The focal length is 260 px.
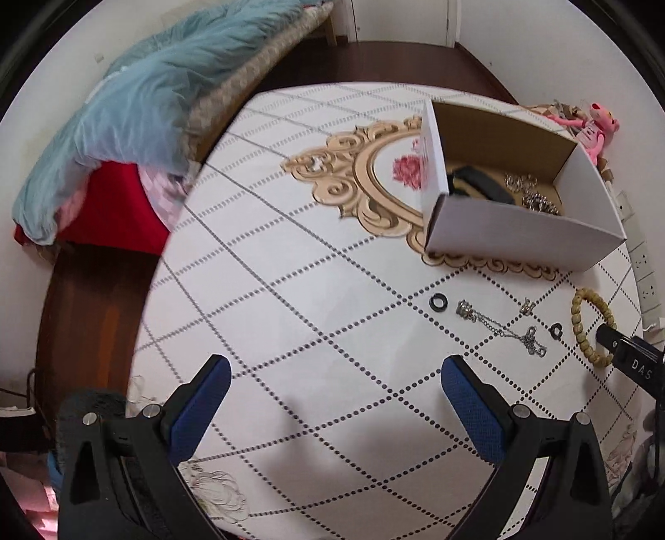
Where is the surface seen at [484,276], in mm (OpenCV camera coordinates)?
(123, 4, 182)

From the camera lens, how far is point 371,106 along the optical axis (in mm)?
295

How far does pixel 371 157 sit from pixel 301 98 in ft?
0.613

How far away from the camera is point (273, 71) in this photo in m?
1.403

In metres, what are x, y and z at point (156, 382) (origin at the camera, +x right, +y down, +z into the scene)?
(-0.162, 0.100, 0.177)

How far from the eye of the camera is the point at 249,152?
28.2 centimetres

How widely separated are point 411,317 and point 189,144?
1.599ft

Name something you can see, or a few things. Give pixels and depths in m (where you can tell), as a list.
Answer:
- blue blanket (137, 103)
- round table (291, 270): 0.205 m
- open cardboard box (520, 232): 0.142 m
- silver chain necklace (500, 328)
- black ring (438, 302)

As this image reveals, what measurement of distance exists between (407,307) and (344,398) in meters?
0.078

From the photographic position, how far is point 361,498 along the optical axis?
125mm

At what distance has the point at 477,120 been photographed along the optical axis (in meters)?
0.181

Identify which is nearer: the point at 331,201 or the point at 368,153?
the point at 331,201

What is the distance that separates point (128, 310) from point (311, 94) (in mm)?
923

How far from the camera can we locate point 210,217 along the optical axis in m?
0.244

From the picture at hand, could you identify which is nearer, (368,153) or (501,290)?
(501,290)

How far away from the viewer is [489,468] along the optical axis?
11.8 cm

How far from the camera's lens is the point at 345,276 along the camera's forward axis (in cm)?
19.7

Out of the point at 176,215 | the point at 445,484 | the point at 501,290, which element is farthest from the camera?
the point at 176,215
